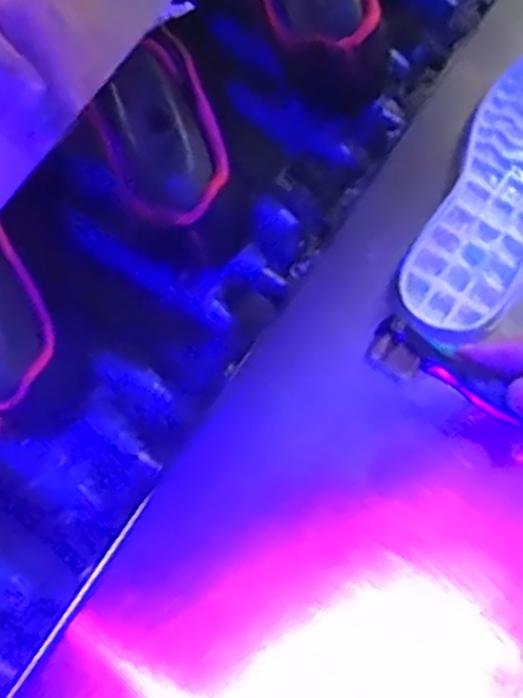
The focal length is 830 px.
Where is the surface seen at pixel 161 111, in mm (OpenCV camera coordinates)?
(-55, -130, 450)

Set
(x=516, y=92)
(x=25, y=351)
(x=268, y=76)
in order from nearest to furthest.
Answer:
(x=25, y=351) < (x=516, y=92) < (x=268, y=76)

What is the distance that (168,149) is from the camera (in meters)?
0.45

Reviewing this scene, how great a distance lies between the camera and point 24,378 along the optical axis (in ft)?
1.47

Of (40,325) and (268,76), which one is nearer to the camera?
(40,325)

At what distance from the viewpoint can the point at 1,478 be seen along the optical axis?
52.5 cm

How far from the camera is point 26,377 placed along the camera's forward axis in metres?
0.45

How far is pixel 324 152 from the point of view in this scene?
0.57 m

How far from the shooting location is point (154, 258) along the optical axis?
0.56 metres

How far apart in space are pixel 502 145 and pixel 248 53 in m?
0.19

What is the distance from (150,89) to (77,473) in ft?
0.77

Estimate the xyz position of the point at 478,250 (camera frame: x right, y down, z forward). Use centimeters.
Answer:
(12.9, -5.9, 48.4)

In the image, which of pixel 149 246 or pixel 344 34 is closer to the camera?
pixel 344 34

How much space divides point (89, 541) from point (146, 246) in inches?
7.56

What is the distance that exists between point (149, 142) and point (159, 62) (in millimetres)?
52

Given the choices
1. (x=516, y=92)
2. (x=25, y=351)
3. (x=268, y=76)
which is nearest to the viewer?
(x=25, y=351)

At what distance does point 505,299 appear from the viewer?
483 millimetres

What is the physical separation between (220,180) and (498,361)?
0.612 feet

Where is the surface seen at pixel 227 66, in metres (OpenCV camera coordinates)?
(-0.024, -0.195, 0.565)

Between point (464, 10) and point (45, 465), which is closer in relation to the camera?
point (45, 465)

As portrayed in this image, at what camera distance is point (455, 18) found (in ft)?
1.93

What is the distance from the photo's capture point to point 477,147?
0.51 metres

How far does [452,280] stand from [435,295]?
1.5 centimetres
